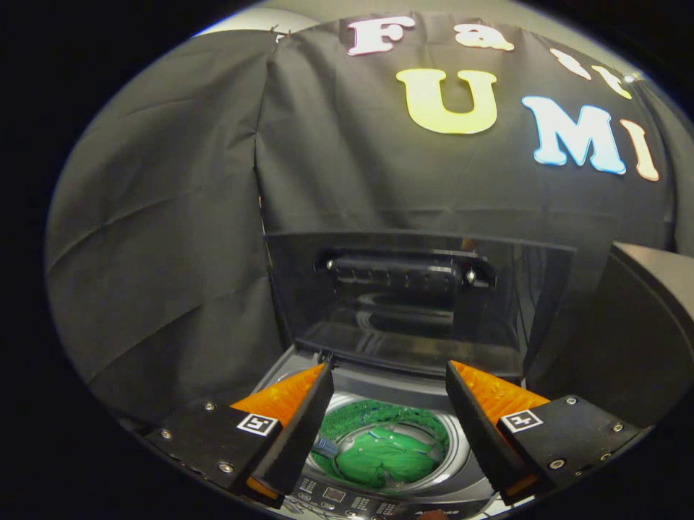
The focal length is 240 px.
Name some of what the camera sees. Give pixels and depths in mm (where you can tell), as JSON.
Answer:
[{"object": "clothes", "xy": [382, 455]}, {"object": "washing machine lid", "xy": [422, 303], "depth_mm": 252}, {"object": "control panel", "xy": [343, 500]}, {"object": "dark handle bar", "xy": [404, 271], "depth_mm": 231}, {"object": "small top-loading washing machine", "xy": [387, 498]}]

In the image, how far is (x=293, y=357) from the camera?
1.149 ft

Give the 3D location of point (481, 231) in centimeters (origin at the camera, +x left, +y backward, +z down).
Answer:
(-40.0, -62.5, -10.4)

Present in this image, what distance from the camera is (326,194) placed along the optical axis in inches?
27.53

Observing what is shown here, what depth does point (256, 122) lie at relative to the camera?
619 millimetres

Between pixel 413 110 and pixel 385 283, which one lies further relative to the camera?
pixel 413 110

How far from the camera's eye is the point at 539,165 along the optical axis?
0.488 metres

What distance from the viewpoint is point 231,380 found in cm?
63.6

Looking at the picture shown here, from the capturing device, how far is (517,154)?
1.675ft

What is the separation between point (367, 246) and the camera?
25.2 centimetres

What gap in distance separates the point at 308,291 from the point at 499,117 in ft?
2.550

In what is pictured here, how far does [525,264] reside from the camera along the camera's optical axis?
0.179 meters

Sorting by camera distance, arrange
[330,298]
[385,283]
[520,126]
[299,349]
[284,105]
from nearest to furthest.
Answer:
[385,283] → [330,298] → [299,349] → [520,126] → [284,105]

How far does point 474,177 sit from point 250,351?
3.125 ft

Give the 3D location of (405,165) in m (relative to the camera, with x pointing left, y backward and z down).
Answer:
(-0.160, -0.636, -0.323)

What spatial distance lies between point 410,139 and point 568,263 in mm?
623

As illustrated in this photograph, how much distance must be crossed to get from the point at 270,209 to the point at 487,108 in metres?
0.781

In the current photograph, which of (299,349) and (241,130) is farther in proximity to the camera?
(241,130)
